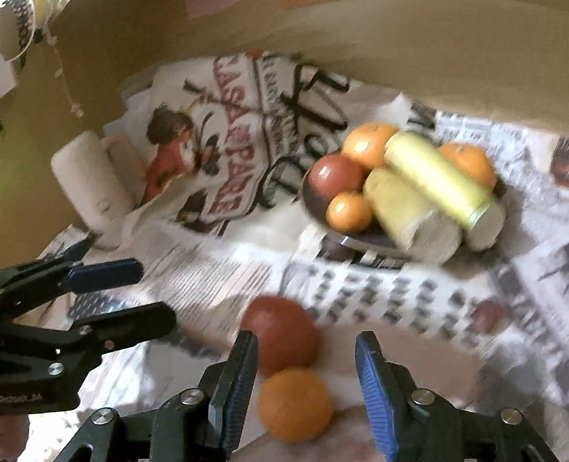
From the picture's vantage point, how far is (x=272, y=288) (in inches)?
8.72

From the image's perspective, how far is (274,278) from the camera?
23.0cm

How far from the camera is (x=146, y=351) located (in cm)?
18.9

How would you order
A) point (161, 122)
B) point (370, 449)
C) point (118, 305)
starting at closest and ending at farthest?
point (370, 449) → point (118, 305) → point (161, 122)

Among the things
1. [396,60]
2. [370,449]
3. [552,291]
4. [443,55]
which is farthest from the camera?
[396,60]

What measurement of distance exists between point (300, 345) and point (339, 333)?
1.42 inches

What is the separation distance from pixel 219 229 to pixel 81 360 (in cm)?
21.0

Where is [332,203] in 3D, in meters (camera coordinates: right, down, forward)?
(0.036, -0.021, 0.229)

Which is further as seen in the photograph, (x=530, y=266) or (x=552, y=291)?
(x=530, y=266)

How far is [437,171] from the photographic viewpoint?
0.193 meters

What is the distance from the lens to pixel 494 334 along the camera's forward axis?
14.3 centimetres

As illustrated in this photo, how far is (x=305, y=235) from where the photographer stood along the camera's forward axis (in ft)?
0.865

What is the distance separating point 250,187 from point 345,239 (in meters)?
0.166

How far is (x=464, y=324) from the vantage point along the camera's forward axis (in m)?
0.156

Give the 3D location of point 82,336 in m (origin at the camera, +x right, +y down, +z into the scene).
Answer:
(-0.089, 0.042, 0.104)

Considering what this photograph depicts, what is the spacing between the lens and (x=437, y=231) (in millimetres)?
158

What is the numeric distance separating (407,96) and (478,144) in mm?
110

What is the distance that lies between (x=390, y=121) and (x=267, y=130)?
150 mm

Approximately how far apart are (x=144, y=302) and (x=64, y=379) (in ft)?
0.510

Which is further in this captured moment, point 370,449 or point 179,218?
point 179,218

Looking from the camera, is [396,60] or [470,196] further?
[396,60]

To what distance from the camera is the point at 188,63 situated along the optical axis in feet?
1.138

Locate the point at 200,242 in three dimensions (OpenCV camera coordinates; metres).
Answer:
(-0.083, 0.011, 0.292)
